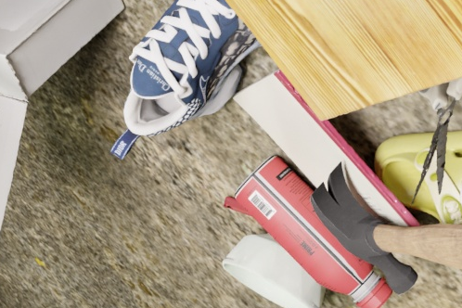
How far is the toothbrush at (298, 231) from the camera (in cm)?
91.8
